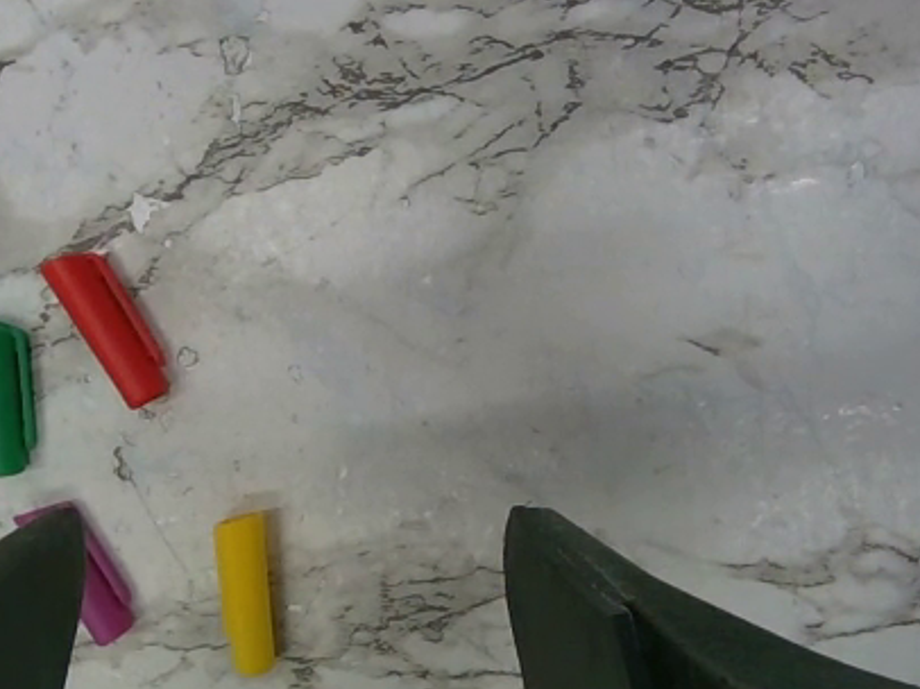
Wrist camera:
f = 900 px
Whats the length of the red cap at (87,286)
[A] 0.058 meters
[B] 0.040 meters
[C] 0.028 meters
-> [B]
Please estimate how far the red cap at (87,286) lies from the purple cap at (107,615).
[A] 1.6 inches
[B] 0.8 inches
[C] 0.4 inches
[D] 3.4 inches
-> [D]
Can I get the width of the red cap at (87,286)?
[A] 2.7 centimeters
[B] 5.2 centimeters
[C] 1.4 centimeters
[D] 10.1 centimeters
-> [C]
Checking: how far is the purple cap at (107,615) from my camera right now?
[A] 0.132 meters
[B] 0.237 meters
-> [B]
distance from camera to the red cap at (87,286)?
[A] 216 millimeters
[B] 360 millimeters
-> [A]
